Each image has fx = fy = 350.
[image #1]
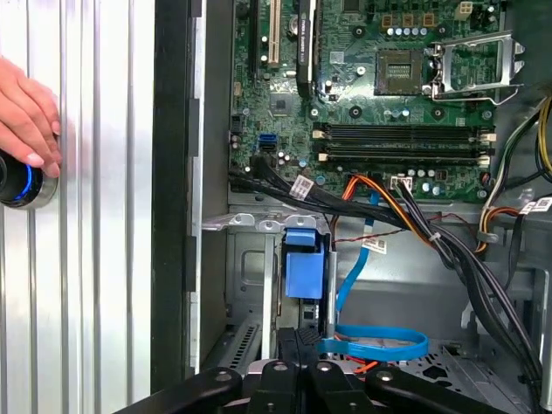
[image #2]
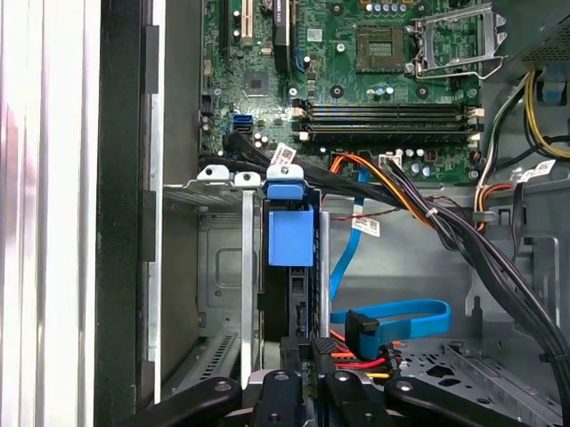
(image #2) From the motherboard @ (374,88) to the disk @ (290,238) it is 20.5 centimetres.
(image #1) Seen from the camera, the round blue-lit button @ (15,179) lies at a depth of 35.1 centimetres.
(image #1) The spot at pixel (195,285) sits 19.8 centimetres from the camera.
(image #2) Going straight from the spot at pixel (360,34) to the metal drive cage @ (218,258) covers 23.9 centimetres.
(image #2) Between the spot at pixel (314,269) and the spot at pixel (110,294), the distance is 9.5 centimetres.
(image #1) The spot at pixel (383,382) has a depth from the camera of 11.0 centimetres.
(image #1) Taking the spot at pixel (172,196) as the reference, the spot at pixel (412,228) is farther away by 8.7 centimetres.
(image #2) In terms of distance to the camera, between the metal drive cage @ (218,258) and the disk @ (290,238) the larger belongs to the metal drive cage.
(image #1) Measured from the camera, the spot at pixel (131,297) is 38.4 centimetres away.
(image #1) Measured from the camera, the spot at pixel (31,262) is 39.7 centimetres away.
